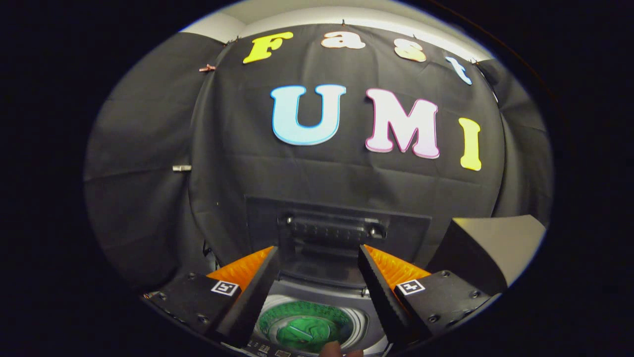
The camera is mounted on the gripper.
camera-to-point (280, 145) distance:
62.7 centimeters
viewer distance to point (447, 248):
20.0 centimeters
camera-to-point (372, 125) distance:
58.4 centimeters
point (354, 198) camera range:
62.9 centimeters
point (295, 82) distance from lens:
58.2 centimeters
